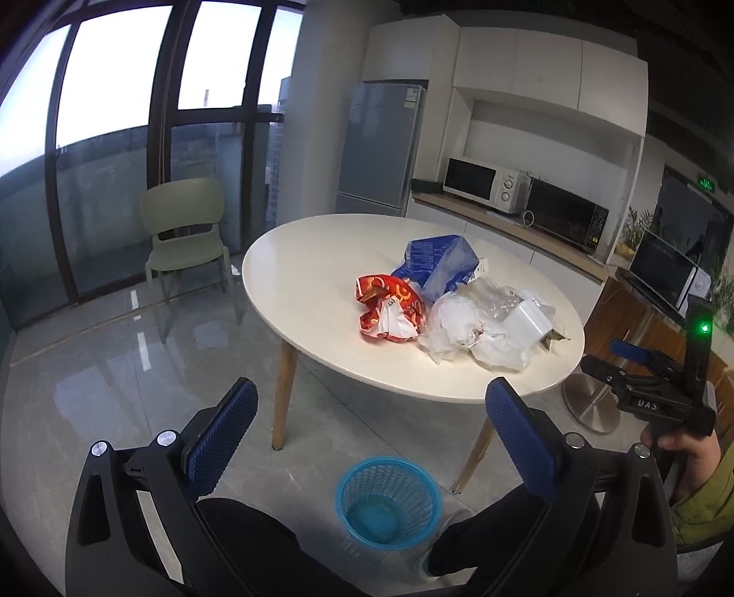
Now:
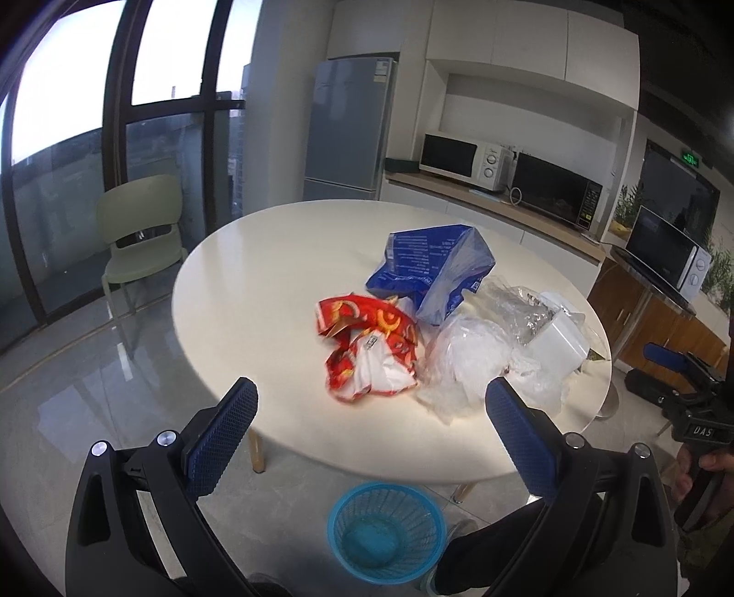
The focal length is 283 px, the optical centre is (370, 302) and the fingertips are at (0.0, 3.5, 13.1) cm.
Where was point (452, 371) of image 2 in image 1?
[440, 322]
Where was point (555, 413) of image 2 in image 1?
[520, 370]
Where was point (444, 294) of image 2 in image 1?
[442, 282]
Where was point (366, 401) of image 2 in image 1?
[384, 343]
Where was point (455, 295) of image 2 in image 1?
[451, 284]
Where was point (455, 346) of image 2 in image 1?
[443, 309]
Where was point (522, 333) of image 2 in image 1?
[498, 314]
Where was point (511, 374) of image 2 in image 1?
[484, 335]
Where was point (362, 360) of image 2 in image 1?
[384, 314]
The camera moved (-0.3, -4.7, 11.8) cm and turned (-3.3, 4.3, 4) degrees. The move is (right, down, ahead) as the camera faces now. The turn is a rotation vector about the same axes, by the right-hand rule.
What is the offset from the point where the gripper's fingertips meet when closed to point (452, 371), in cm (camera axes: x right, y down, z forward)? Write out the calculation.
Same point in image 1: (440, 322)
Lens distortion: small
With the camera's turn undone = (440, 322) rotated by (3.3, -4.3, -4) degrees = (418, 301)
Parallax in y = 301 − 371 = -70 px
Pixels from centre = 301 − 302 = -1 px
Depth = (focal length × move down − pixels from centre × move ahead) / parallax = (283 × (-4.7) − (-1) × 11.8) / (-70) = (-1330.1 − (-11.8)) / (-70) = -1318.3 / (-70) = 18.8 cm
Right of the camera ≈ 5.8 cm
Down from the camera ≈ 4.8 cm
From the fingertips = (right, down, depth) − fingertips = (5.8, 4.8, 18.8) − (0.0, 3.5, 13.1) = (5.8, 1.3, 5.7) cm
Between the fingers? no
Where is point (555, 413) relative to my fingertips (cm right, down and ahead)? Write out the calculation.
Same point in image 1: (520, 370)
Lens distortion: too large to triangulate
Estimated depth ≈ 19.5 cm
Right of the camera ≈ 16.2 cm
Down from the camera ≈ 9.7 cm
From the fingertips = (right, down, depth) − fingertips = (16.2, 9.7, 19.5) − (0.0, 3.5, 13.1) = (16.2, 6.2, 6.4) cm
Between the fingers? no
